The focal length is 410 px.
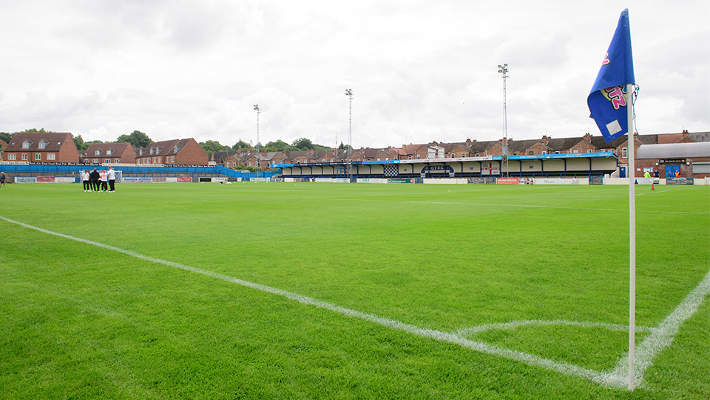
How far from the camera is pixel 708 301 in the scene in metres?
4.30

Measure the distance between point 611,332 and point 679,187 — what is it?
50152 millimetres

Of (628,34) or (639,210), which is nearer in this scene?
(628,34)

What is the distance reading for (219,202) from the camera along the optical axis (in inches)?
779

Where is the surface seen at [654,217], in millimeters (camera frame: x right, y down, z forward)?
(9187, 532, 12438)

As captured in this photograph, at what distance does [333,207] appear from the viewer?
17156 mm

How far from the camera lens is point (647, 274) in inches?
210

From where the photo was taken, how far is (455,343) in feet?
10.6

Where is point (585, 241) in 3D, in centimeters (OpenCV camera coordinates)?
(454, 81, 801)

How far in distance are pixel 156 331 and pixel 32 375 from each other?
0.86m

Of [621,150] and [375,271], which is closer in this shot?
[375,271]

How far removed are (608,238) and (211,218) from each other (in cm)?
1051

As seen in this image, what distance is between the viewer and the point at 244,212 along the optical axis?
1458cm

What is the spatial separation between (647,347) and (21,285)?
6.42 metres

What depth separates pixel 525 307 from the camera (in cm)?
404

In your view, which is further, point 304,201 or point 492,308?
point 304,201

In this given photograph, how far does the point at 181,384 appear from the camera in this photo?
2.68 metres

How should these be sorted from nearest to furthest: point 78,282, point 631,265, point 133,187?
point 631,265 → point 78,282 → point 133,187

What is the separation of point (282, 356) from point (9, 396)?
5.54 ft

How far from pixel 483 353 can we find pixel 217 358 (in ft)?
6.52

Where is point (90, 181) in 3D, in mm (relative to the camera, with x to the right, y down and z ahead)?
(-19812, -1413, 30422)

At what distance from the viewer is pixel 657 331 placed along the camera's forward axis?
11.4ft

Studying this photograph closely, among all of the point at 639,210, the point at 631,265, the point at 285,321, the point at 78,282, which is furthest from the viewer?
the point at 639,210
